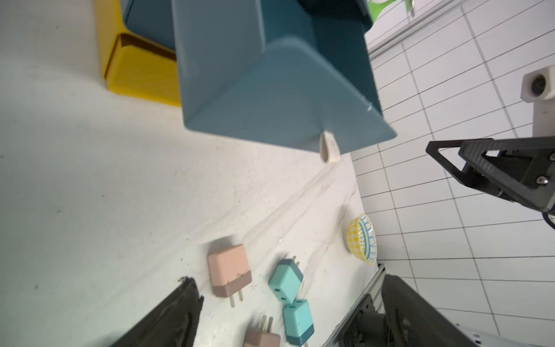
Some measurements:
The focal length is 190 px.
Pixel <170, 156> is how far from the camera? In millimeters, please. About 231 mm
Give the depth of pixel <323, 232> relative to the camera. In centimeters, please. About 47.0 cm
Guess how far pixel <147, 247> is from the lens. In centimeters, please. About 19.2 cm
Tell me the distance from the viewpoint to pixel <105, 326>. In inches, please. About 6.2 in
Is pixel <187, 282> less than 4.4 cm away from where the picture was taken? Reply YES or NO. NO
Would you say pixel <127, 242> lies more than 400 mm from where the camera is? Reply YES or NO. NO
